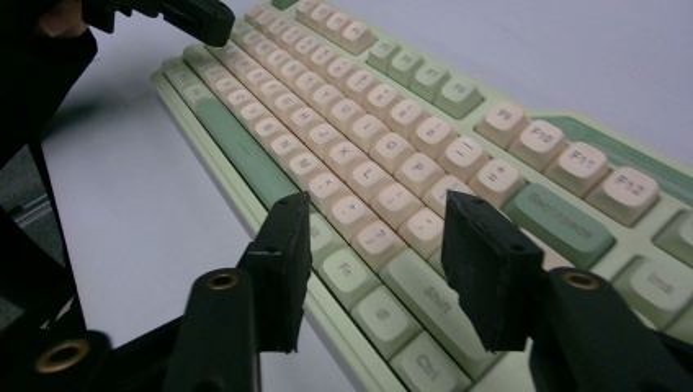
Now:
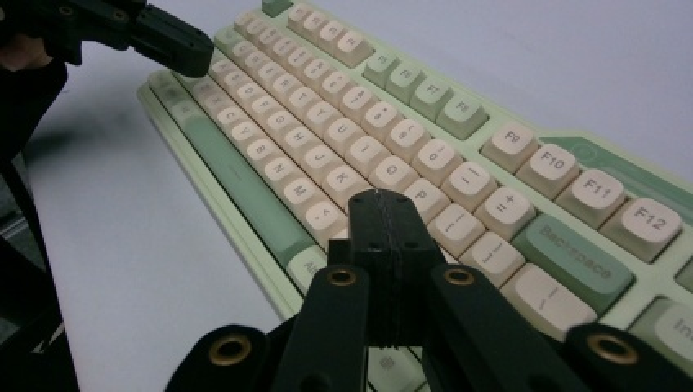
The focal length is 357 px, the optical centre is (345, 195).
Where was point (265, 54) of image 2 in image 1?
[274, 43]
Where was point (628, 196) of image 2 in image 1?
[610, 167]
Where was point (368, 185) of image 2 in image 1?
[368, 159]
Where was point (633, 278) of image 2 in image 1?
[613, 240]
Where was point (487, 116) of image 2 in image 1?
[482, 98]
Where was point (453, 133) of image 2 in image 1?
[450, 113]
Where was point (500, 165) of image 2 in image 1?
[493, 142]
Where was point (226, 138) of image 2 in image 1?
[234, 117]
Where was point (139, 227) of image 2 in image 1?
[149, 202]
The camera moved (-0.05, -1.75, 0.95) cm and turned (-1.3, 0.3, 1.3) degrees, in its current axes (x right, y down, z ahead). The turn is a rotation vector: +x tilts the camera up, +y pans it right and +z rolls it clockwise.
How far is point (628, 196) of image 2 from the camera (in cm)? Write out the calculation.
In image 1: (610, 167)
Lens distortion: small
With the camera's turn undone = (610, 167) rotated by (1.3, -0.3, -1.3) degrees = (607, 153)
Parallax in y = 153 − 196 = -43 px
Pixels from centre = 153 − 195 = -42 px
Depth = (focal length × move down − pixels from centre × move ahead) / parallax = (357 × (-1.75) − (-42) × 0.95) / (-43) = (-624.75 − (-39.9)) / (-43) = -584.85 / (-43) = 13.6 cm
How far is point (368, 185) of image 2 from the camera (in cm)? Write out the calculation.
In image 1: (368, 159)
Lens distortion: small
With the camera's turn undone = (368, 159) rotated by (1.3, -0.3, -1.3) degrees = (365, 150)
Parallax in y = 150 − 185 = -35 px
Pixels from centre = 150 − 195 = -45 px
Depth = (focal length × move down − pixels from centre × move ahead) / parallax = (357 × (-1.75) − (-45) × 0.95) / (-35) = (-624.75 − (-42.75)) / (-35) = -582 / (-35) = 16.6 cm
